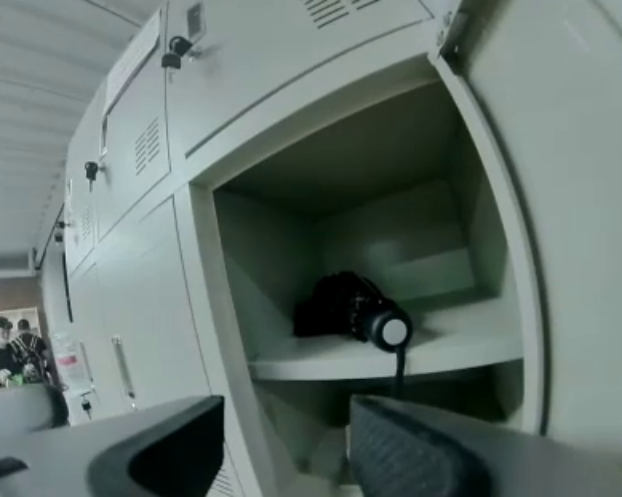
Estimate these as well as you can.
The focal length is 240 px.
The camera depth at pixel (269, 282) is 374 millimetres.
Seen from the camera, pixel (472, 374) lies at a depth of 392 millimetres.
Of pixel (115, 373) and pixel (458, 99), the more remote from the camera is pixel (115, 373).
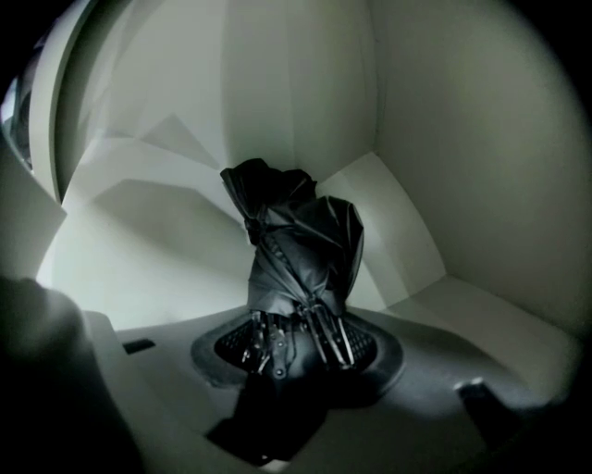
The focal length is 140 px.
The camera depth at pixel (343, 130) is 192 millimetres.
Seen from the camera, pixel (388, 283) lies at a depth of 261 millimetres.
Of pixel (370, 292) and pixel (308, 155), the more remote from the camera is pixel (370, 292).
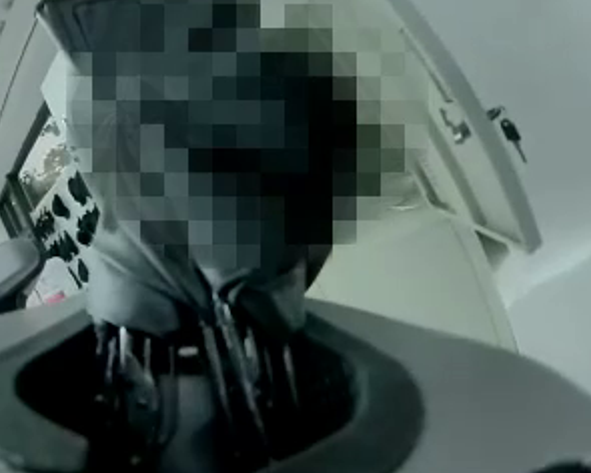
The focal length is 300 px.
The camera depth at pixel (63, 233) is 2428 millimetres.
Seen from the camera, pixel (97, 337) lies at a depth of 81 millimetres.
Of pixel (169, 341) and pixel (33, 89), the more remote from the camera is pixel (33, 89).
